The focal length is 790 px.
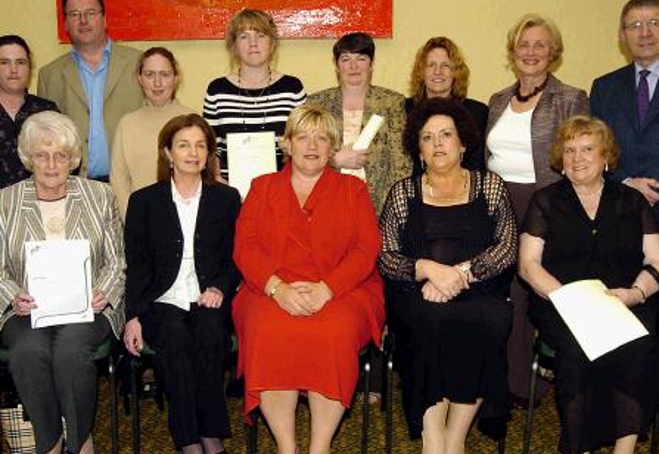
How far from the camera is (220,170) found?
3.87 metres

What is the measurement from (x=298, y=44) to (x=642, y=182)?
2290 mm

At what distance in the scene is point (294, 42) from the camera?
16.4ft

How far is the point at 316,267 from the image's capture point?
3405 millimetres

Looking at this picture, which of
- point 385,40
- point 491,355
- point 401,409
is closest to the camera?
point 491,355

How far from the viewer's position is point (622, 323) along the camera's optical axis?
310 cm

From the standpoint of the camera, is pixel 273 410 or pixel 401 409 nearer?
pixel 273 410

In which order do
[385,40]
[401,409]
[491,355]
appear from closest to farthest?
[491,355] < [401,409] < [385,40]

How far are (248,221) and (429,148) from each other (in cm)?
85

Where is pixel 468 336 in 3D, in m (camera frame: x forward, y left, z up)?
(3.17, -0.56, -0.44)

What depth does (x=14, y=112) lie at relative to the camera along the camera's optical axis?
380cm

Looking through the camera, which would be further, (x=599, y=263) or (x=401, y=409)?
(x=401, y=409)

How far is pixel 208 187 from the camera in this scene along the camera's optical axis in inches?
140

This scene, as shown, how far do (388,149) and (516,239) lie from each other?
2.74ft

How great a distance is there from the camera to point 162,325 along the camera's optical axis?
10.9ft

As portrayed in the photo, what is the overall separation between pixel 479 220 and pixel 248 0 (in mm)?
2324

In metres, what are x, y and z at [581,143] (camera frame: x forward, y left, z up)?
(3.34, -1.05, 0.35)

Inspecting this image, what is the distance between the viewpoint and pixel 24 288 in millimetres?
3380

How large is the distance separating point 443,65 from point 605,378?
5.49ft

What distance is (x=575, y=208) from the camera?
132 inches

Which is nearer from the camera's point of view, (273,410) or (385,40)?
(273,410)

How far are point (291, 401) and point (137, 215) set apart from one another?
109 cm

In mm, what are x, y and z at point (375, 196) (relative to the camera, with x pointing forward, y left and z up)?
(3909, -225, 148)
